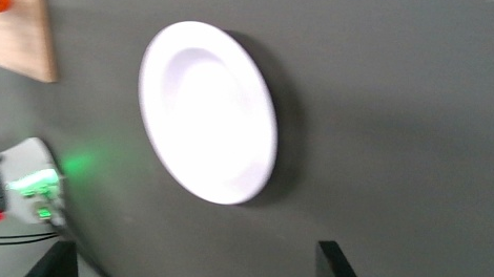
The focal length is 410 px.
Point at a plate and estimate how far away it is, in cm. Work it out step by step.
Pixel: (207, 111)
Endpoints: (169, 27), (248, 199)
Size in the image = √((248 − 169)² + (199 − 27)²) = 189 px
Real size ≈ 21.7 cm
Distance = focal length × real size / size in the image = 410 × 21.7 / 189 = 47.1 cm
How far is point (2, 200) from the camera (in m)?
0.878
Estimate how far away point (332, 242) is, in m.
0.143
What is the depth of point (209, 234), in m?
0.579
